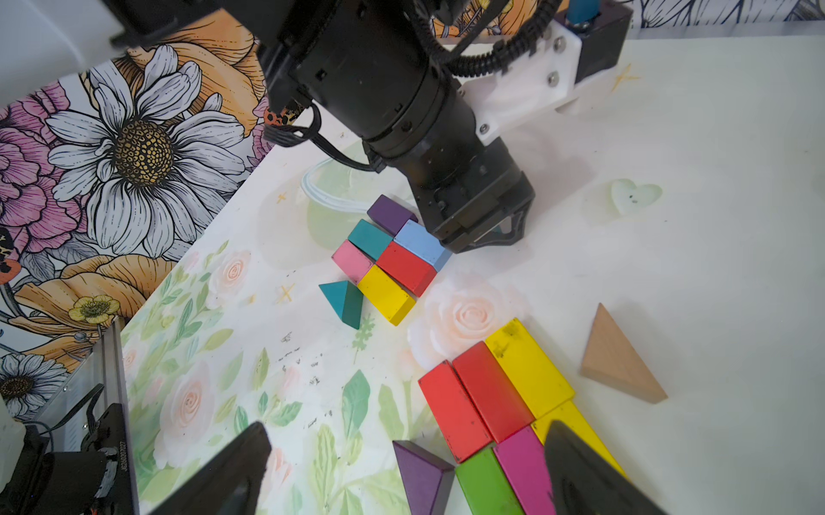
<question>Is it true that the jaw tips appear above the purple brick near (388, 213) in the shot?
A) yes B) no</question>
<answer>B</answer>
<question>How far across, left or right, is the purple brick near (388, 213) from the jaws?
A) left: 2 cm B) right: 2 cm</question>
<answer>A</answer>
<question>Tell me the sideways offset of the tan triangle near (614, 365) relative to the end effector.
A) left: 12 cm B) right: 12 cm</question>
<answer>B</answer>
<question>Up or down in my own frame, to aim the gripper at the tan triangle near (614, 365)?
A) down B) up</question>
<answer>A</answer>
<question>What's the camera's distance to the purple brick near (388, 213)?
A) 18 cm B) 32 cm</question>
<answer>B</answer>
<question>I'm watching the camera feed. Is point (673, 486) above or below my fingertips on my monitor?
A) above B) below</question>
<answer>B</answer>
